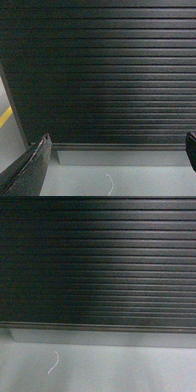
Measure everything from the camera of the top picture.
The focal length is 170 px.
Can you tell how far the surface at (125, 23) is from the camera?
40.3 centimetres
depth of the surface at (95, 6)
38.3 centimetres
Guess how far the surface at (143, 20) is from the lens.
39.4 centimetres
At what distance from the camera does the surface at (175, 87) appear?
46.6 centimetres
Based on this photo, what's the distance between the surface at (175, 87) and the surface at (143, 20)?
20.4 centimetres
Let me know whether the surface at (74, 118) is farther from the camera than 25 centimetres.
yes
